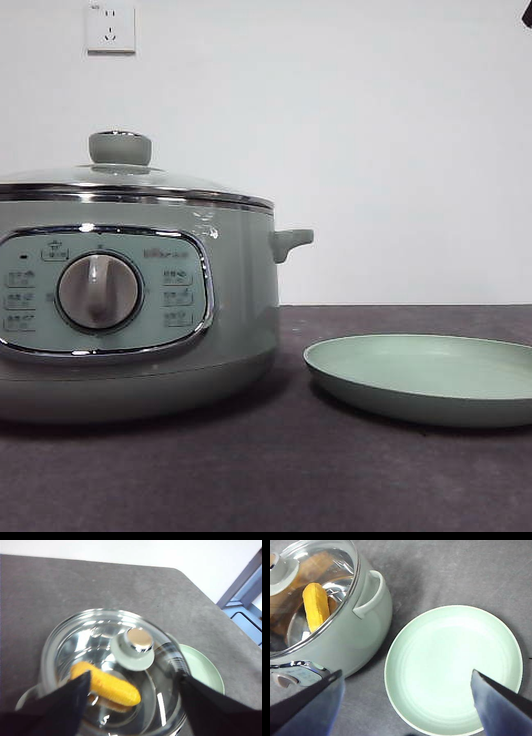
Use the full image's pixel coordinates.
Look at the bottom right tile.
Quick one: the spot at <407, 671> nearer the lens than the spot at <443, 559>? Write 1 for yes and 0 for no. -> 1
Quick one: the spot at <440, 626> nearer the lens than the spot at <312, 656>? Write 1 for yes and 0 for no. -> 0
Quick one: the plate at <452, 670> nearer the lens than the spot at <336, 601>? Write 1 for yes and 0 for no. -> 1
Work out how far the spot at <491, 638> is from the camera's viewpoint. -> 0.342 m
